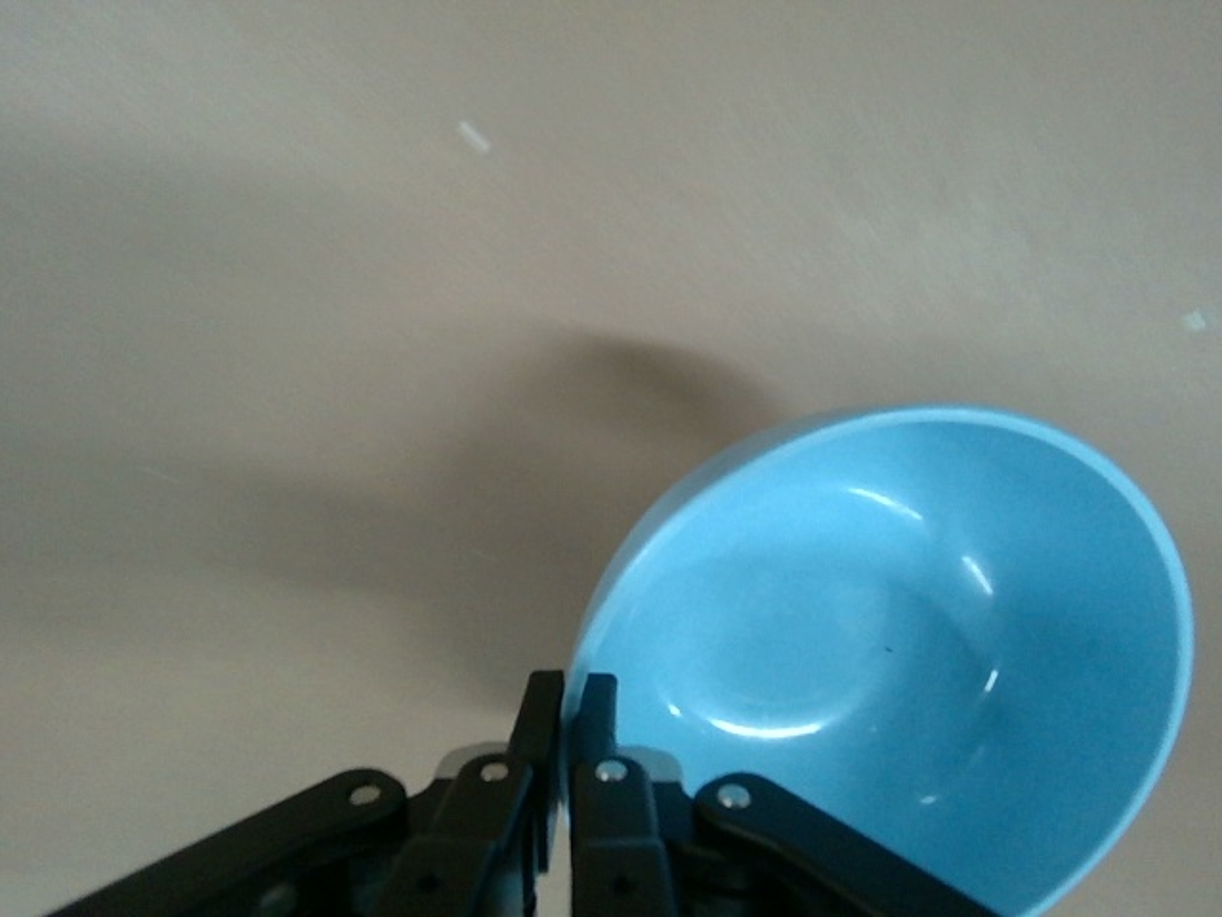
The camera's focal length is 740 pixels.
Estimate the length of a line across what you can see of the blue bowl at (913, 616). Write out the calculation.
True size ≈ 12.1 cm
Edges: (641, 520), (1177, 728)
Size in the image = √((1177 - 641)² + (728 - 520)²) = 575 px
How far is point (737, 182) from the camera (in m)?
0.210
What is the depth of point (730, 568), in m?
0.184
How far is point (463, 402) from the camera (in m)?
0.221
